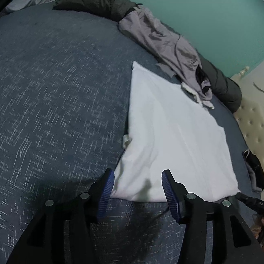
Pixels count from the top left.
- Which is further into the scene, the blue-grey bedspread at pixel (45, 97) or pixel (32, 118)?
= blue-grey bedspread at pixel (45, 97)
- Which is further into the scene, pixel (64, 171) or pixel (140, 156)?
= pixel (140, 156)
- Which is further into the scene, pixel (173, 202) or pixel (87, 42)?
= pixel (87, 42)
